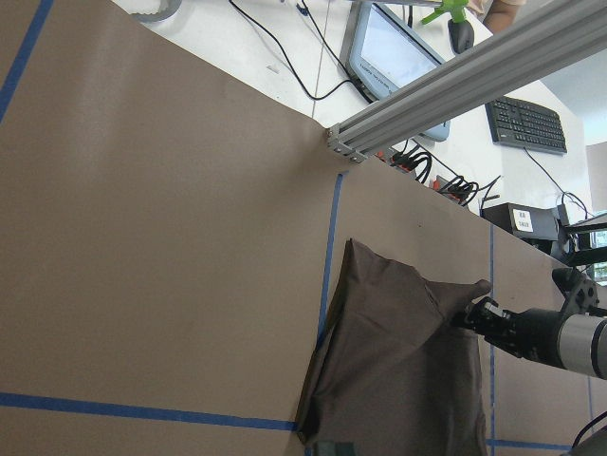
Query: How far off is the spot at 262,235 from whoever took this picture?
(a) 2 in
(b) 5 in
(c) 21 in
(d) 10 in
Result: c
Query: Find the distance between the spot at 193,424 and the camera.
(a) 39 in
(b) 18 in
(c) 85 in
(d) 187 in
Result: b
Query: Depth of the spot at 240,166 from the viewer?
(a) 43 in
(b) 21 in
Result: b
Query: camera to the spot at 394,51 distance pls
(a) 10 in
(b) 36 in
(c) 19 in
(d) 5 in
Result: b
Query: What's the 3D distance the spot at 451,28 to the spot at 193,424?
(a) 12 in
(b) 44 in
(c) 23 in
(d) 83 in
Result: b
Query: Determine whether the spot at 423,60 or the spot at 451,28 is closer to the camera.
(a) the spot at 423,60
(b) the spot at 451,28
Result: a
